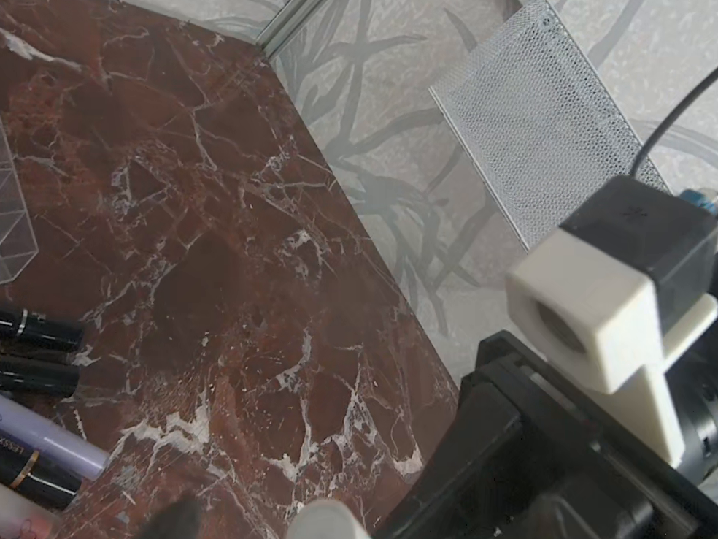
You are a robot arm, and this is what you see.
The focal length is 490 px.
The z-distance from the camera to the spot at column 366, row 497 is fifty centimetres.
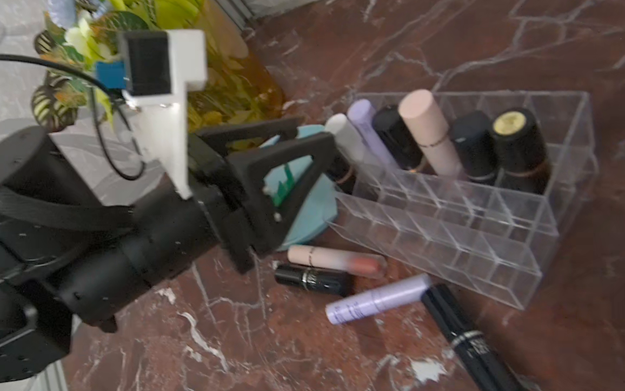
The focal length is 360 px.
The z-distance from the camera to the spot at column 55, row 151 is eighteen centimetres.
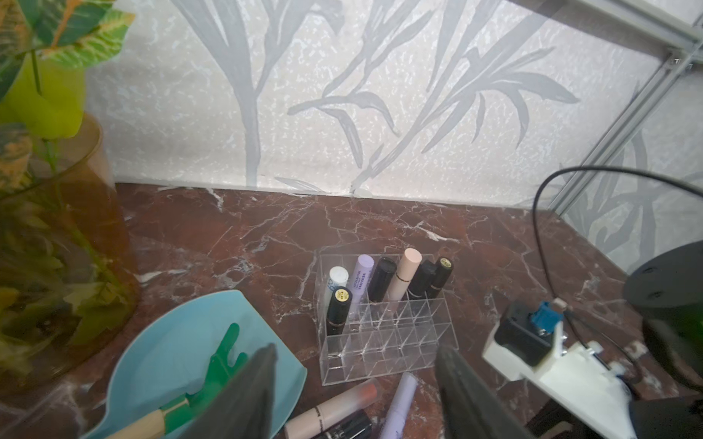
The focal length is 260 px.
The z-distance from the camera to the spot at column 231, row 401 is seven centimetres.
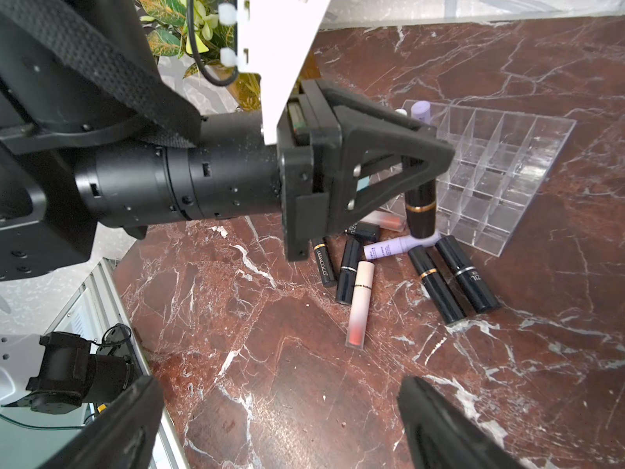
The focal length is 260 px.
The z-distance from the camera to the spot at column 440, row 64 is forty-two centimetres.
